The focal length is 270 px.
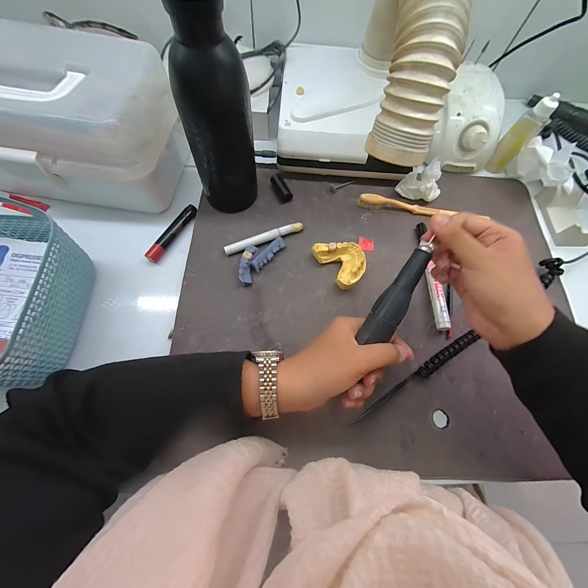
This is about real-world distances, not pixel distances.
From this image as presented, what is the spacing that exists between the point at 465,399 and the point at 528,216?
290 millimetres

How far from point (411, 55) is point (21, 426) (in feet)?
1.331

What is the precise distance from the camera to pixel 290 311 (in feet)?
1.061

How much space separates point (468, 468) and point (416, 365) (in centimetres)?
10.8

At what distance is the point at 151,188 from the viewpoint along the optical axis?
0.322 m

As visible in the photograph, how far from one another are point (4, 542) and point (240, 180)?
350mm

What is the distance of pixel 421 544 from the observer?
106 mm

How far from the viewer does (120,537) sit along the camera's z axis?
0.138 m

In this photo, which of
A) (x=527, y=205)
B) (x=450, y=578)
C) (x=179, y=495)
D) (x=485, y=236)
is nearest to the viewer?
(x=450, y=578)

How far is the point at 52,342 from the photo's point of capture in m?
0.259

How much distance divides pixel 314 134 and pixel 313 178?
0.207 ft

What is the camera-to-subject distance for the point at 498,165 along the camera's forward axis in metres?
0.412

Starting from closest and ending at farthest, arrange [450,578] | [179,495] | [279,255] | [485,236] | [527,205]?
1. [450,578]
2. [179,495]
3. [485,236]
4. [279,255]
5. [527,205]

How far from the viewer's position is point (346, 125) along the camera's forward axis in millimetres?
345

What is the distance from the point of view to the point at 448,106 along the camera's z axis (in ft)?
1.220

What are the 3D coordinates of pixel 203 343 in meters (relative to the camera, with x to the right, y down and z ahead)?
(-0.101, 0.055, 0.304)

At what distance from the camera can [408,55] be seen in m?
0.225

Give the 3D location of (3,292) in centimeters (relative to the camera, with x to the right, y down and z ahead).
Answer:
(-29.7, -0.2, 27.6)

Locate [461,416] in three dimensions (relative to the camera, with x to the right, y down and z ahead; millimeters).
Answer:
(180, 132, 291)

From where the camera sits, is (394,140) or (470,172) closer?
(394,140)

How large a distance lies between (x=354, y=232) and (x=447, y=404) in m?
0.234
